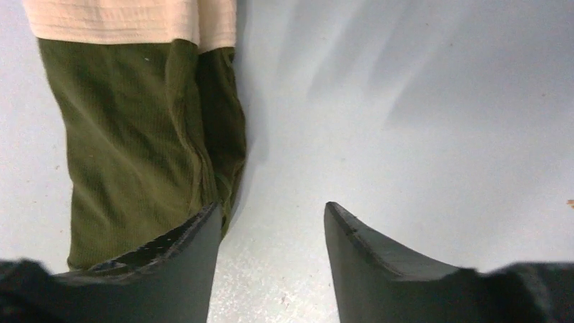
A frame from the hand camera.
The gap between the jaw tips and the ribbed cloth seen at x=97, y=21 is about 144 millimetres.
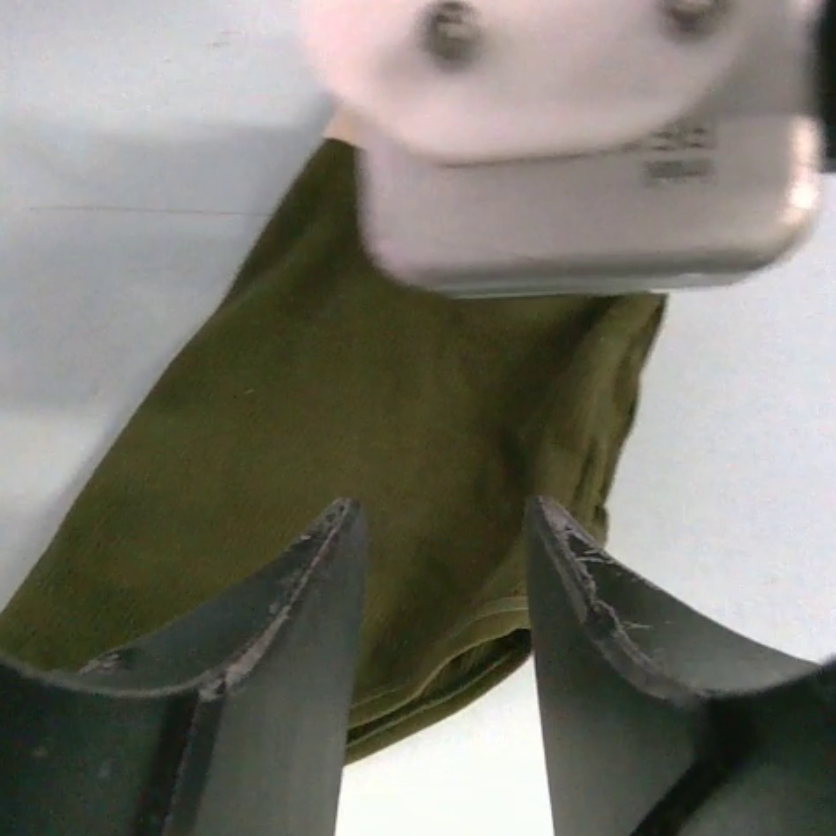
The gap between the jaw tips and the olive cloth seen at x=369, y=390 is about 95 millimetres.
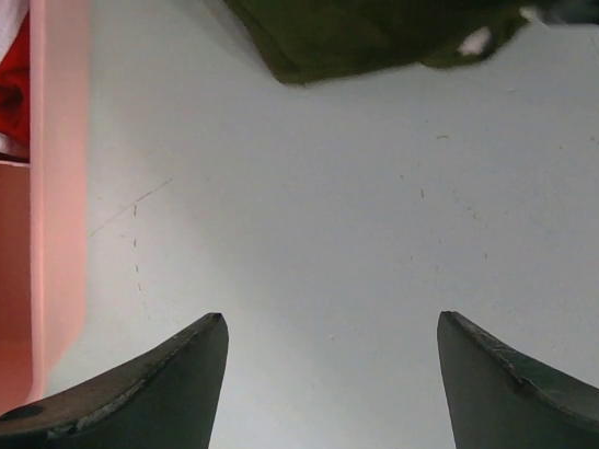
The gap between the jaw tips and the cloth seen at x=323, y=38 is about 191 millimetres.
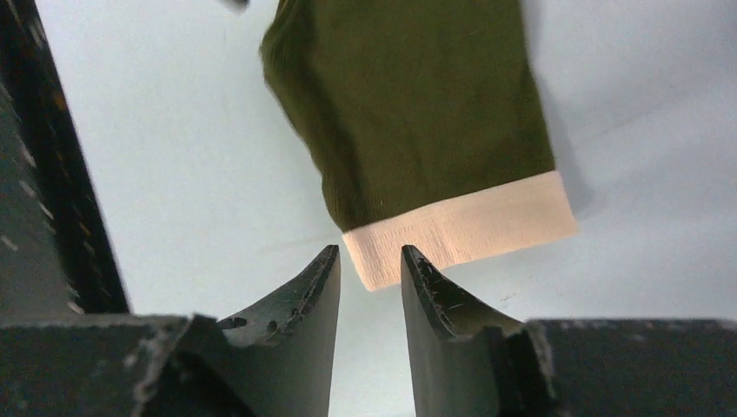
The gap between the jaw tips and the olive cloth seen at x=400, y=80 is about 116 millimetres.
